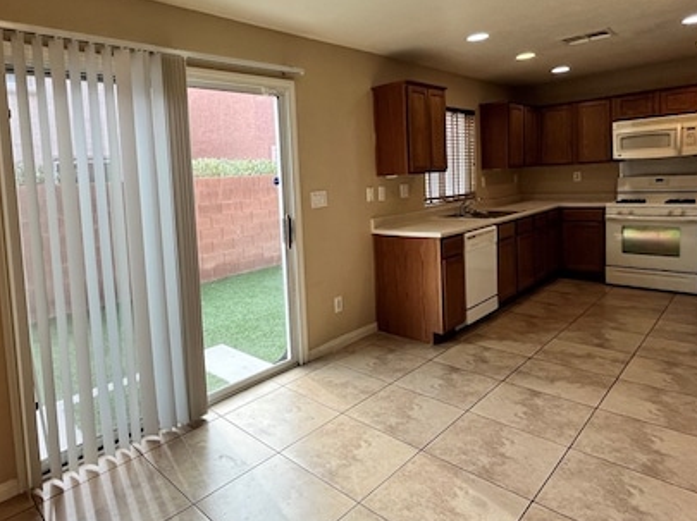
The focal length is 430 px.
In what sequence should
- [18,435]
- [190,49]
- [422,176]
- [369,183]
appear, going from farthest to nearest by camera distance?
[422,176]
[369,183]
[190,49]
[18,435]

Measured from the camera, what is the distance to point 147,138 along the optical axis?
2094mm

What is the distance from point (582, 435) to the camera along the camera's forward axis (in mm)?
2594

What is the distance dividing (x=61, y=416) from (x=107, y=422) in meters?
0.24

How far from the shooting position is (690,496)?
2194 mm

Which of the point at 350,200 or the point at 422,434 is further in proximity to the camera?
the point at 350,200

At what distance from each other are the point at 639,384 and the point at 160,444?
2890 mm

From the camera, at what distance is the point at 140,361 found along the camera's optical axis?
2204 mm

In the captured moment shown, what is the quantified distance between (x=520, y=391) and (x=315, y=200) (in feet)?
5.96

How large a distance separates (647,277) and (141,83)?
5349mm

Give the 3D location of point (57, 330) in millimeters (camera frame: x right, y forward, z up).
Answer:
(-1384, 1876, -332)

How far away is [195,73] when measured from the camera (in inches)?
94.4

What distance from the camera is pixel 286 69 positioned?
9.57 feet

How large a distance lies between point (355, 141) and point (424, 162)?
2.27 feet

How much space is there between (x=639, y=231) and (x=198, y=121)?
474 cm

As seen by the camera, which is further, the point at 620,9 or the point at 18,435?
the point at 620,9

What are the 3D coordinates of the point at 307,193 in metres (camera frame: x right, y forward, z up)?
(-0.34, 3.24, 0.53)

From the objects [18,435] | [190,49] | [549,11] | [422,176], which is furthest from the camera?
[422,176]

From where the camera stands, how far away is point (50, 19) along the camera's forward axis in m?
1.73

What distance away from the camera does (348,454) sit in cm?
234

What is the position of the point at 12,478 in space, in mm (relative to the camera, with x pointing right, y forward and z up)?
(-1564, 1877, -1008)

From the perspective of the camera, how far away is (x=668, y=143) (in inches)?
203

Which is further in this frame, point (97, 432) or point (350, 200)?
point (350, 200)
